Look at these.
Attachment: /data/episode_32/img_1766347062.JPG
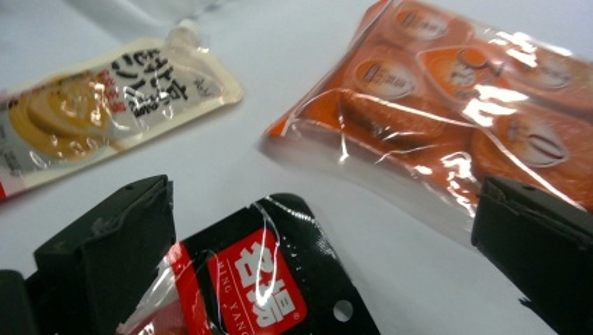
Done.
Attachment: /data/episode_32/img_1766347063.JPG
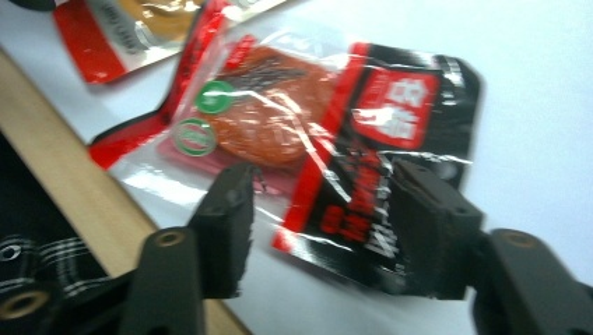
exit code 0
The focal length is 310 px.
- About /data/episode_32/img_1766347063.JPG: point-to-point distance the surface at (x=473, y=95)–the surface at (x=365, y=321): 11.3 centimeters
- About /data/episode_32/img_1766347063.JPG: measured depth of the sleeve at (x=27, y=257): 19.0 centimeters
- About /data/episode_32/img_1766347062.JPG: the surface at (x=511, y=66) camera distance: 18.8 centimeters
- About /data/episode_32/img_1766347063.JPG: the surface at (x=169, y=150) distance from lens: 14.7 centimeters
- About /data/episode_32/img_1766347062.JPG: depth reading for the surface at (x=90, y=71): 20.0 centimeters
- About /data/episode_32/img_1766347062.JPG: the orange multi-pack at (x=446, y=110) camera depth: 16.7 centimeters
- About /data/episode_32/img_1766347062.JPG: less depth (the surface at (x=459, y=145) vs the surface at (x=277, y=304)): The surface at (x=277, y=304)
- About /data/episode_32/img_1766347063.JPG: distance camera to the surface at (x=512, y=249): 6.2 centimeters
